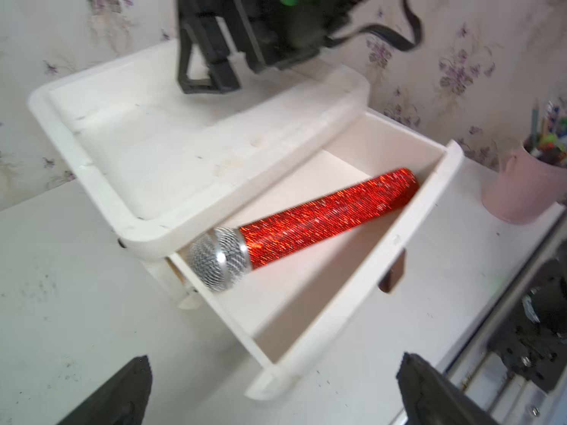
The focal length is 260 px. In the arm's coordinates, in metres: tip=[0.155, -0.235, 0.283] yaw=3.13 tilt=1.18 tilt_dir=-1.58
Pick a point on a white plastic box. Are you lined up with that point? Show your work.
White plastic box: pixel (182, 163)
Where the gripper would land if lowered vertically: (278, 394)
Gap right in the image ≈ -0.078 m
Gap up in the image ≈ 0.154 m
Image right, in the arm's axes = (cos(yaw), sin(yaw)) = (cos(3.13), sin(3.13)) = (-1.000, 0.012)
Image up, in the arm's axes = (-sin(yaw), cos(yaw)) = (-0.012, -1.000)
Move = gap right × image right + gap up × image up = -0.078 × (-1.000, 0.012) + 0.154 × (-0.012, -1.000) = (0.076, -0.155) m
New position = tip + move = (0.155, -0.235) + (0.076, -0.155) = (0.231, -0.390) m
Length of the move = √(0.076² + (-0.155)²) = 0.173 m
Lined up (within 0.02 m)? 0.173 ≥ 0.02, so no
